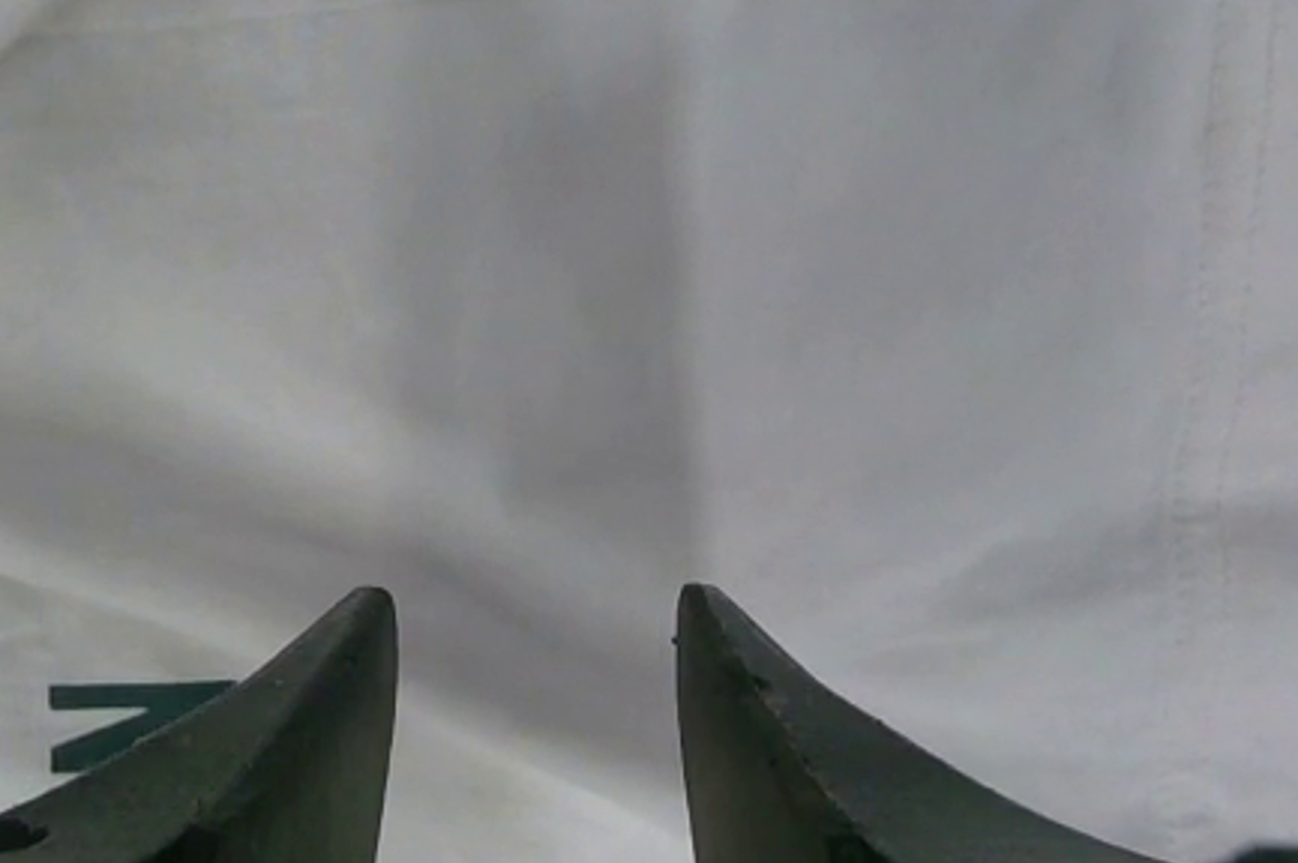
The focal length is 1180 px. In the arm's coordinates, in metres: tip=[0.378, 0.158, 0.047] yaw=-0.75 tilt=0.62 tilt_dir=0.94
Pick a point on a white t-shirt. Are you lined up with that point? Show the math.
White t-shirt: at (520, 172)
Where the gripper would land if it went straight down: (553, 531)
Error right in the picture: about -0.004 m
Error up in the picture: about 0.053 m
Picture right, in the arm's axes = (cos(yaw), sin(yaw)) = (cos(-0.75), sin(-0.75)) = (0.732, -0.682)
Picture up, in the arm's axes = (-sin(yaw), cos(yaw)) = (0.682, 0.732)
Move = error right * picture right + error up * picture up = -0.004 * (0.732, -0.682) + 0.053 * (0.682, 0.732) = (0.033, 0.042) m
Target = tip + move = (0.378, 0.158) + (0.033, 0.042) = (0.411, 0.200) m
Distance to move = sqrt(0.033^2 + 0.042^2) = 0.053 m
Lined up (within 0.02 m)? 0.053 >= 0.02, so no
